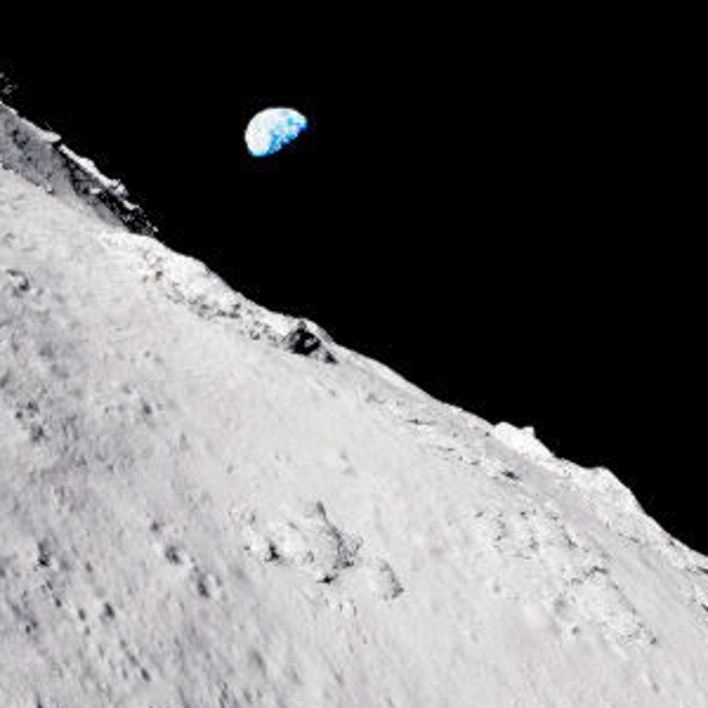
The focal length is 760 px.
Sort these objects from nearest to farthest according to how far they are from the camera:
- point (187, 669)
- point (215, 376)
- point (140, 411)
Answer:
point (187, 669)
point (140, 411)
point (215, 376)

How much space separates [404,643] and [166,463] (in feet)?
27.5

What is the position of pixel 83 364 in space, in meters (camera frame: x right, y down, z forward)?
(-8.82, 0.27, 25.56)

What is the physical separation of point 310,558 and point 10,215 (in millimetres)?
26148

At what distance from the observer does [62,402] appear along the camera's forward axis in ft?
72.7

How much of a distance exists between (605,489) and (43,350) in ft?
122

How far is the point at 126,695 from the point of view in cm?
1287

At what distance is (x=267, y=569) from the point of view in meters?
20.6

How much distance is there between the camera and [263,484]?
25164mm

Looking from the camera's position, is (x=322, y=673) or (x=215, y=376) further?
(x=215, y=376)

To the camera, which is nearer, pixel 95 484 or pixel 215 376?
pixel 95 484

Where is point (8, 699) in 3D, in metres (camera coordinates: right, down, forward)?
(-4.71, 4.71, 11.15)

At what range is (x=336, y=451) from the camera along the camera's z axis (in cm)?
3103

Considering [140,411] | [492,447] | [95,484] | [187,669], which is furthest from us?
[492,447]

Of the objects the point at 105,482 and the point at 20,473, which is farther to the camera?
the point at 105,482

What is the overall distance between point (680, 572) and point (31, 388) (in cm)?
3207

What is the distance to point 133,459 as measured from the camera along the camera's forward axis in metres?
21.7

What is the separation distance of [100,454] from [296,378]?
1766 cm

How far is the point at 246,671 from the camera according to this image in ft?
52.5

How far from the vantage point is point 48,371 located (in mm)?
23376

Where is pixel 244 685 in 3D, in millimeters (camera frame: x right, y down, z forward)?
(-2064, 6367, 15442)

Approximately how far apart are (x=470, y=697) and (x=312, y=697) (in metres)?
5.85

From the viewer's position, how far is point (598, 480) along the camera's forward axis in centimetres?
4931
